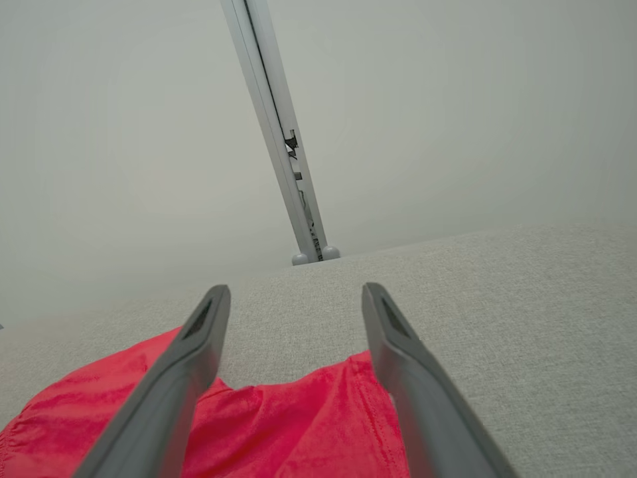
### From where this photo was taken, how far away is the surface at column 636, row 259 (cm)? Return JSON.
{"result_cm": 31.7}

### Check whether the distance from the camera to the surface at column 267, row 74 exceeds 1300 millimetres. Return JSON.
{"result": false}

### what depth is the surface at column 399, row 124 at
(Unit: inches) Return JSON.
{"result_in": 25.1}

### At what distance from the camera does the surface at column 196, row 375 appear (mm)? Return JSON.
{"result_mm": 73}

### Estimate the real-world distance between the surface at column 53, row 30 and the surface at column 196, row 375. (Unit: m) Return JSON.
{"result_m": 0.782}

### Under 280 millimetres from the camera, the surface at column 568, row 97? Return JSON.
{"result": false}

